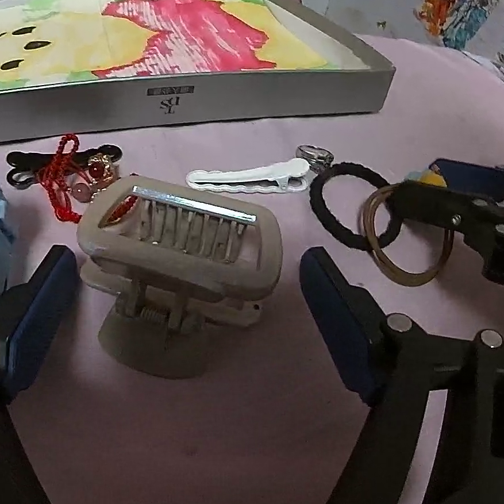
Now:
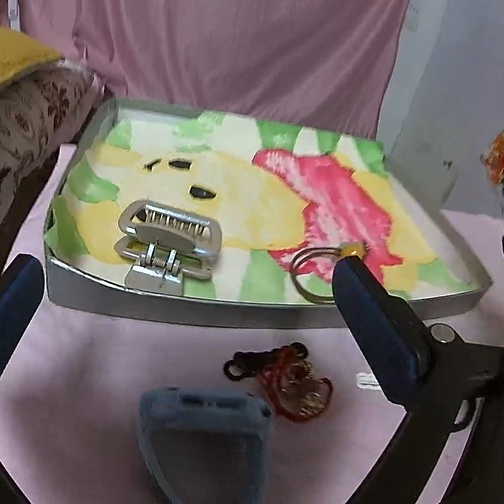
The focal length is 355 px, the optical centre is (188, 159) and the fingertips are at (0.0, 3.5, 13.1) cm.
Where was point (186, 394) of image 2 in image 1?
out of view
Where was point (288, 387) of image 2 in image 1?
[76, 187]
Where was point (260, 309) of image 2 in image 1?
[45, 93]
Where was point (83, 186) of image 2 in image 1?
out of view
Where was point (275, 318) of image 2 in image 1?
[73, 110]
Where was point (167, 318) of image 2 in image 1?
out of view
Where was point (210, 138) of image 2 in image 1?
[59, 4]
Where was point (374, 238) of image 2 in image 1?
[239, 49]
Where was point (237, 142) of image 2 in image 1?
[85, 0]
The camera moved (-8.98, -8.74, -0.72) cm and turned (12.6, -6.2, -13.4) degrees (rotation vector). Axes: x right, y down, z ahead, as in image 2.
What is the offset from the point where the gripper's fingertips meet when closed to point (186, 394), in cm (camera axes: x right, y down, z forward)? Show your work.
Same point in image 1: out of view, so can't triangulate
Estimated depth: about 11.4 cm
Right of the camera: about -0.1 cm
Down from the camera: about 9.0 cm
Offset = (right, down, depth) - fingertips = (-0.1, 9.0, 11.4) - (0.0, 3.5, 13.1) = (-0.1, 5.5, -1.7) cm
Would closing now pinch that exact spot? no
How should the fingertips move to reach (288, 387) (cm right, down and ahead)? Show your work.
Same point in image 1: (76, 187)
Lens distortion: too large to triangulate
Estimated depth: about 15.3 cm
Right of the camera: about 5.3 cm
Down from the camera: about 12.0 cm
Offset = (right, down, depth) - fingertips = (5.3, 12.0, 15.3) - (0.0, 3.5, 13.1) = (5.3, 8.5, 2.2) cm
Would closing now pinch that exact spot? no
